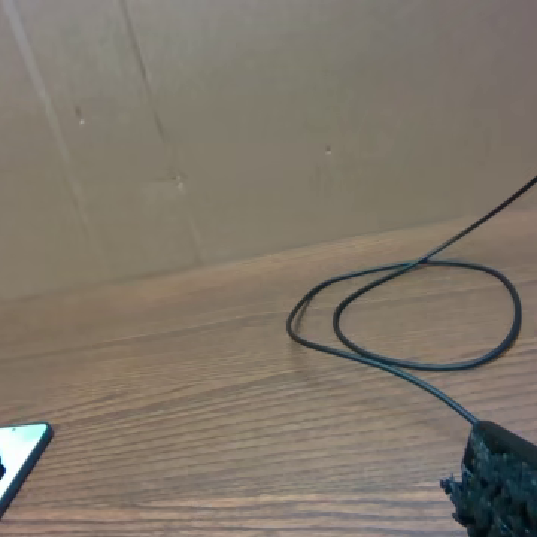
How far is the fingertip position from the phone located at x=21, y=440?
=> 37.5 cm
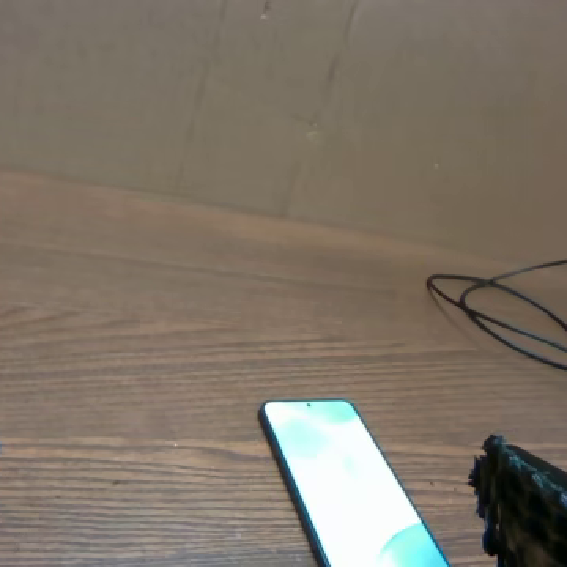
How far is the fingertip position from the phone located at x=361, y=520?
=> 23.4 cm
